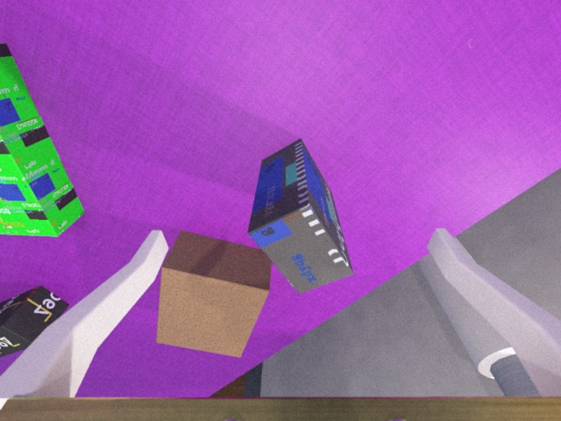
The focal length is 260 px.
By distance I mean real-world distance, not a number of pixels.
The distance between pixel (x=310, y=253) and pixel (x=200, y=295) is 14.5 cm.
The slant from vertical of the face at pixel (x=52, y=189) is 0°.
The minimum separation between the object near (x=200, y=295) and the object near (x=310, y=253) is 6.0 cm.
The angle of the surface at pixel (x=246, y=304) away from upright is 90°.
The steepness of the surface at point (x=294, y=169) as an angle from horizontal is 90°.
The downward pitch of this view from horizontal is 56°.
